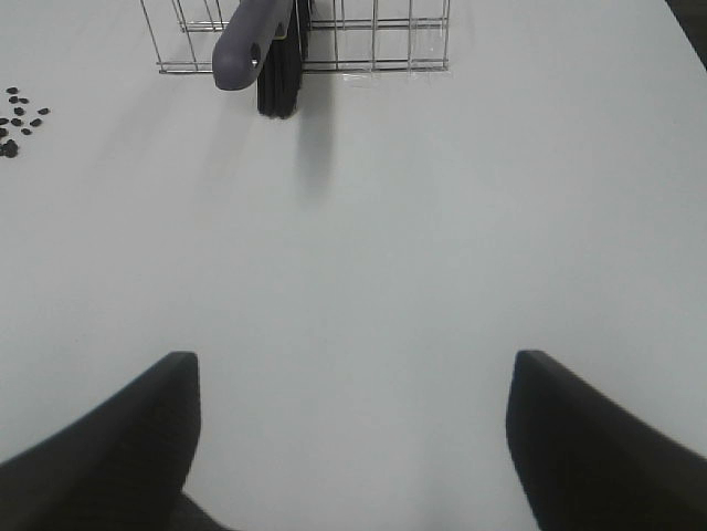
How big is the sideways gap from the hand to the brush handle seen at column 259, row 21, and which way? Best guess: 5.9 cm to the left.
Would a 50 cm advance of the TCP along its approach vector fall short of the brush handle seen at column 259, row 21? no
